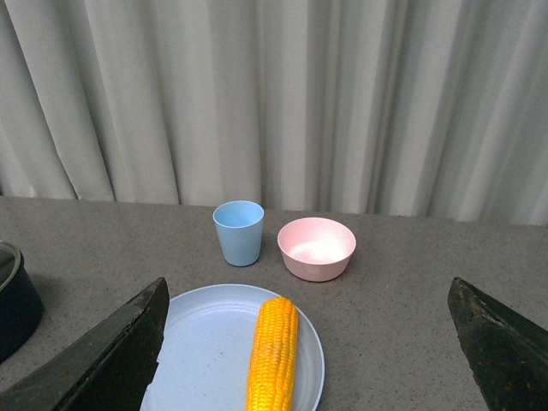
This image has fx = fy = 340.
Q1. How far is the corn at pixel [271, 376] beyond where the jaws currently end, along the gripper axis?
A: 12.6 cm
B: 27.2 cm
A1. A

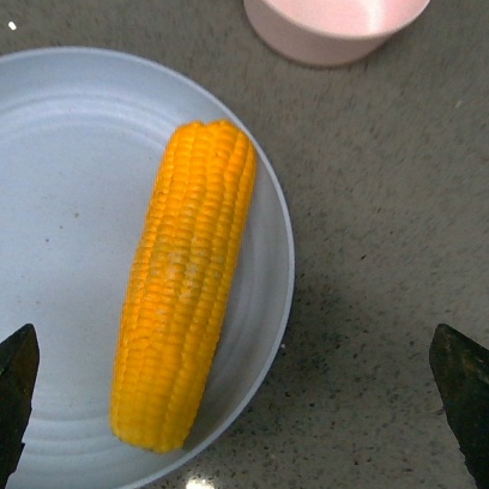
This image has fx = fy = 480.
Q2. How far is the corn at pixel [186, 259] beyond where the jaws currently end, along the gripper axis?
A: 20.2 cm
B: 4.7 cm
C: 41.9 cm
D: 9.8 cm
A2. D

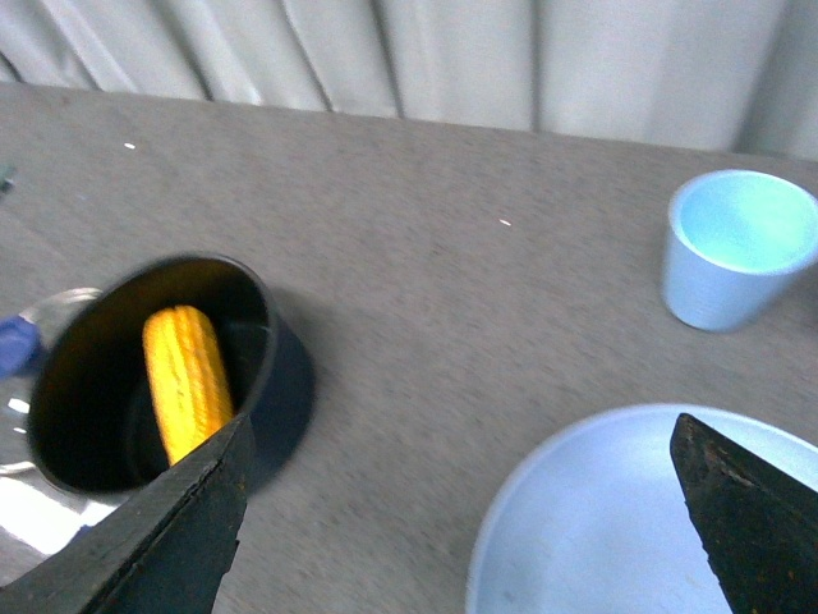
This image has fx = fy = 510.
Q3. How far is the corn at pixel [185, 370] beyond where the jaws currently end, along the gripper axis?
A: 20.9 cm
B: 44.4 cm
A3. A

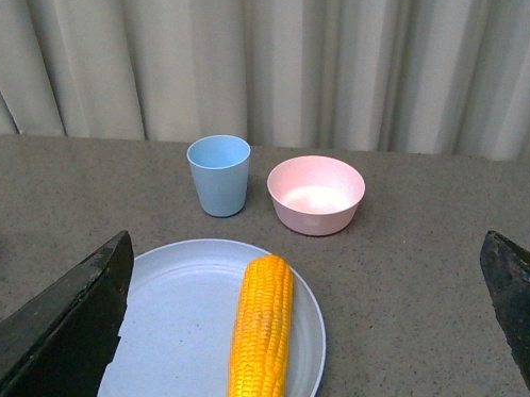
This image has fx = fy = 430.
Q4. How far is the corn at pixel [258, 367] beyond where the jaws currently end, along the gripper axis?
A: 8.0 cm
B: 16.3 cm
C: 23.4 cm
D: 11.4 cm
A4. D

